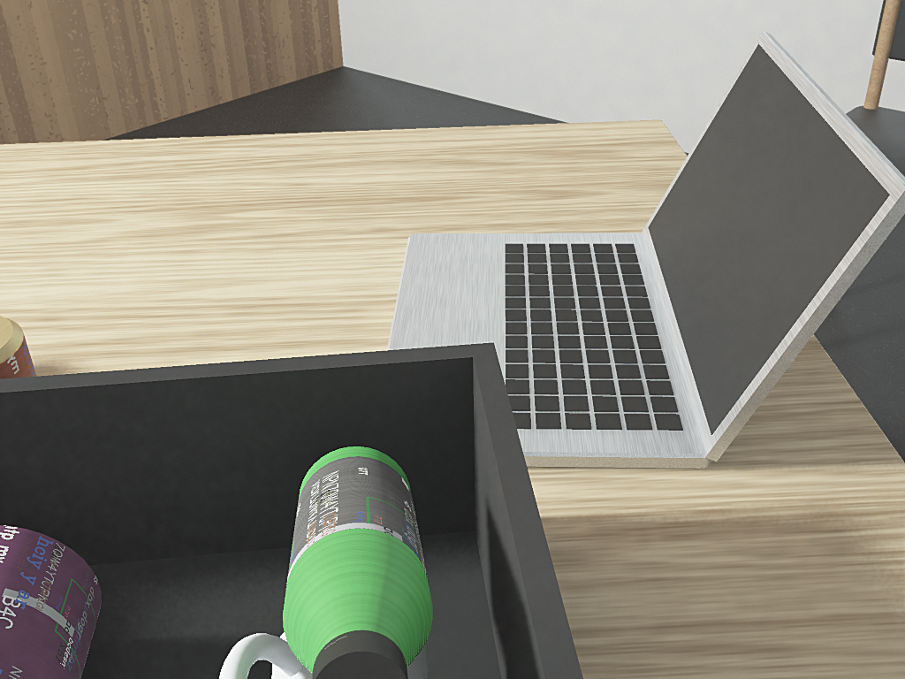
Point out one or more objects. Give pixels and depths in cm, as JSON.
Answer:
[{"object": "bottle", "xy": [356, 570], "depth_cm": 32.3}]

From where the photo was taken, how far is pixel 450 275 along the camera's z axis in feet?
2.551

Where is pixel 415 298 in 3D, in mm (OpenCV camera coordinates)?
(-29, -32, 746)

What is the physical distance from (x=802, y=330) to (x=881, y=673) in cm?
18.0

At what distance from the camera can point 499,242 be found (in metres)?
0.827

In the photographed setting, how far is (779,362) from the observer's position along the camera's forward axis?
1.760ft

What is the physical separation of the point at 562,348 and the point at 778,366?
0.177 metres

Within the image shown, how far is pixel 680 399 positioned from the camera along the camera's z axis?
624 mm

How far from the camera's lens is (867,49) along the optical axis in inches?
100.01

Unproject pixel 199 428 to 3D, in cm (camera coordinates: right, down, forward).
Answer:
(-12.8, 4.5, 47.9)

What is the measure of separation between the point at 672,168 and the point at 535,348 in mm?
404

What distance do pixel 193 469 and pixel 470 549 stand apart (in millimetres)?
155

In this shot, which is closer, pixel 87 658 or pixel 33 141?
pixel 87 658

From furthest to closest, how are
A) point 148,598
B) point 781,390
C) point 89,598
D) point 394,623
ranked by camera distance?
point 781,390, point 148,598, point 89,598, point 394,623

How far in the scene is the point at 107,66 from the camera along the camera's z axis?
318.3 centimetres

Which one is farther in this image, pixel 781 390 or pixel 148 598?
pixel 781 390

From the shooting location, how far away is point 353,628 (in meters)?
0.303

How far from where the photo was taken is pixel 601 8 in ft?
9.947
